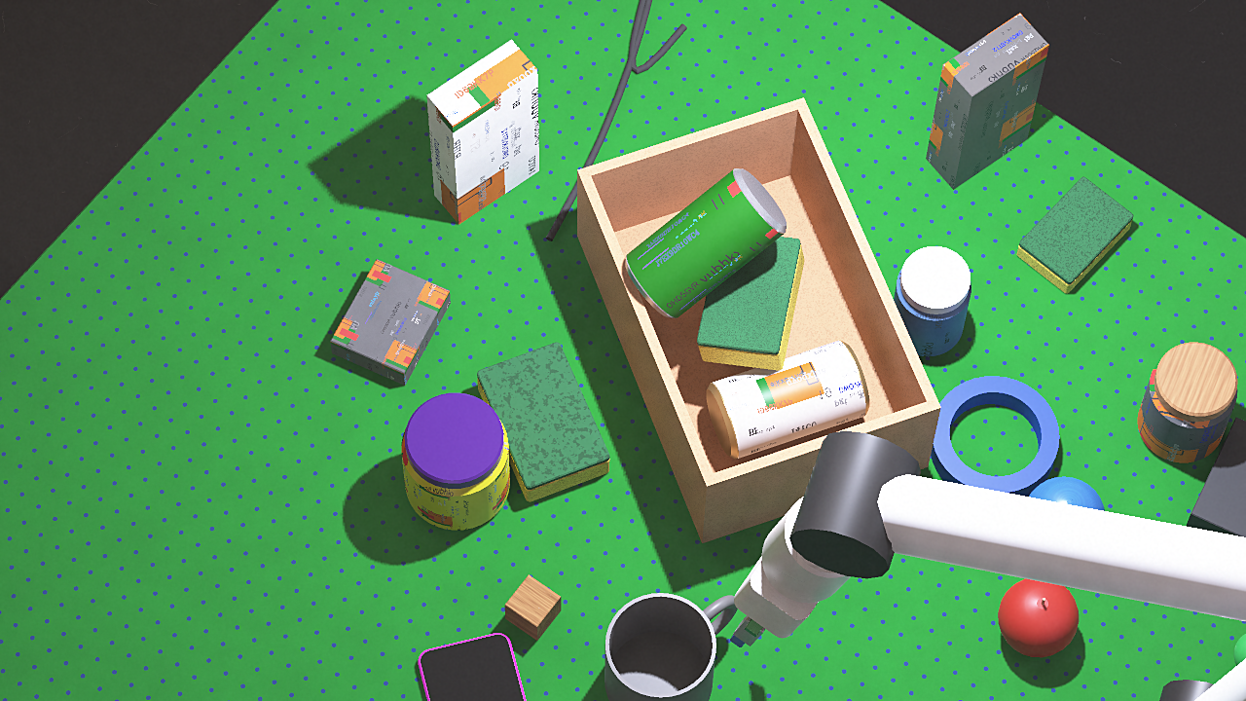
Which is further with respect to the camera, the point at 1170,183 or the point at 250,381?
the point at 1170,183

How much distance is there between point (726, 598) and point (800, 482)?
0.120 meters

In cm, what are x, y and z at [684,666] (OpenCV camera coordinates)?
(5.0, 25.4, 294.6)

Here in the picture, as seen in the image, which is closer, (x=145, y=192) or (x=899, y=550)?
(x=899, y=550)

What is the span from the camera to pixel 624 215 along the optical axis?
10.141 feet

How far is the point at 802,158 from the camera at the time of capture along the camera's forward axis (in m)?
3.072

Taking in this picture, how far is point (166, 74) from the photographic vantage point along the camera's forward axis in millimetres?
4190

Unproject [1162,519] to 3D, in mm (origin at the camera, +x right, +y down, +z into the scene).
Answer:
(444, 139, 3009)

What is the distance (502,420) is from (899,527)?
1.773ft

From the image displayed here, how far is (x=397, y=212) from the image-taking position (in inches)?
122.88

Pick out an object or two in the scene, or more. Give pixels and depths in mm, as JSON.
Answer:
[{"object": "box", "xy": [484, 131], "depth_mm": 3005}, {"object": "mug", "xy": [664, 648], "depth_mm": 2952}]

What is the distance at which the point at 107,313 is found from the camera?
3078mm

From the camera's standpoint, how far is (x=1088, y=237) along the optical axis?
3091 millimetres

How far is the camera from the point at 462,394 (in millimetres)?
2943

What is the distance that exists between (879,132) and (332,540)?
0.597 meters

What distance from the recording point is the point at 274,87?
317.2 centimetres

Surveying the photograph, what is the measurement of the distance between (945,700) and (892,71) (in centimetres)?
57.9

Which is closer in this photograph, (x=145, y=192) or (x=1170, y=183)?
(x=145, y=192)
